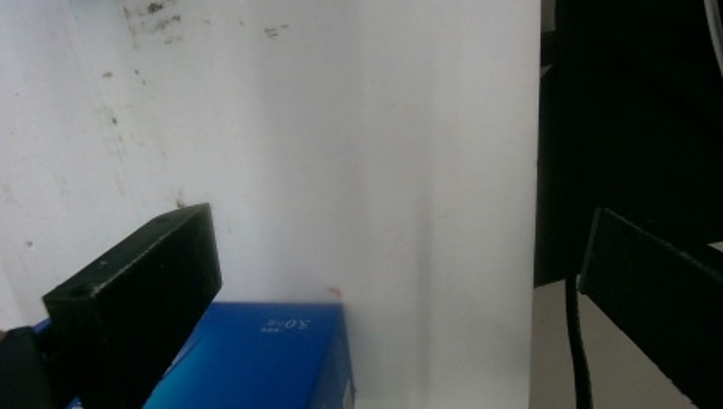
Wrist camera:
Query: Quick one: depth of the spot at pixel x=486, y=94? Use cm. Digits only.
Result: 22.9
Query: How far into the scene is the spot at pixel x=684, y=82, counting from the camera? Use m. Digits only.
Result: 0.279
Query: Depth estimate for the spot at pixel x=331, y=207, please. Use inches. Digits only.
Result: 10.5
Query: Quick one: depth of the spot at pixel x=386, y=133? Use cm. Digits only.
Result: 24.5
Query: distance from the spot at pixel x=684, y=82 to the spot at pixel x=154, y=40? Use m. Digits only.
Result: 0.387
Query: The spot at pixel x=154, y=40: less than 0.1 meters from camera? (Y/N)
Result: N
